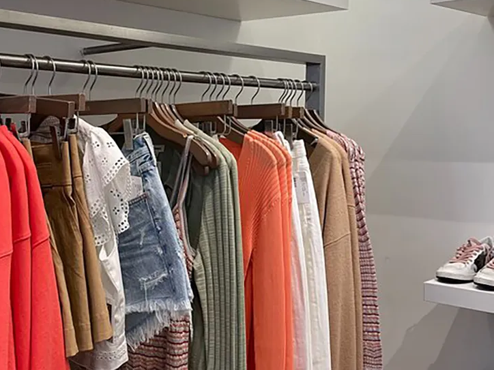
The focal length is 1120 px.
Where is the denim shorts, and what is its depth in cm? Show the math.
Pixel: (150, 251)
Edges: (144, 133), (156, 333)
Size in pixels = sqrt((156 - 144)^2 + (333 - 133)^2) = 200 px
Real size ≈ 40.0 cm
Distance from the camera = focal length * real size / size in pixels = 1120 * 40.0 / 200 = 224.0 cm
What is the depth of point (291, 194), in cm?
245.1
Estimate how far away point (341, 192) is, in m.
2.599
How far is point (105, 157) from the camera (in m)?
2.119
